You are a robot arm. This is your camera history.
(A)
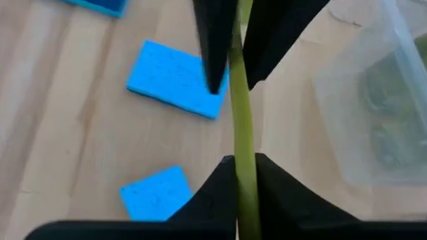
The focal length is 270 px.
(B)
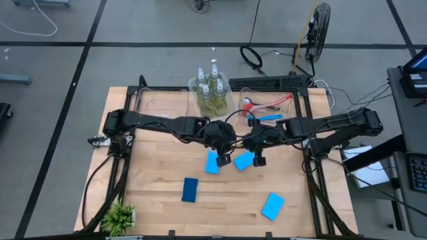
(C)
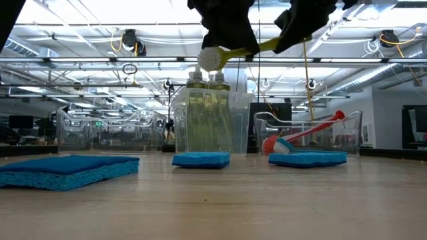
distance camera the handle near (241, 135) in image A The handle near (241, 135) in image A sits about 3.6 inches away.
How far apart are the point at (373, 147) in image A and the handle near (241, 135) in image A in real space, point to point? The distance is about 8.3 inches.
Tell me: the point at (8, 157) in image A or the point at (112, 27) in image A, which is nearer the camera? The point at (8, 157) in image A sits closer.
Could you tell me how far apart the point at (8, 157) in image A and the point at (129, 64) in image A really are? approx 5.8 inches
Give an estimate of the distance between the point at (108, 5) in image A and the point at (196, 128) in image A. My estimate is 6.8 inches.
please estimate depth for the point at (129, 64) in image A 11.8 inches.
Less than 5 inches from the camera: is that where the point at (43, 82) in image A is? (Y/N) N
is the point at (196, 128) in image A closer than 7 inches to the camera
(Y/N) N
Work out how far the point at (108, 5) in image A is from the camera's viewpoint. 11.9 inches, roughly.
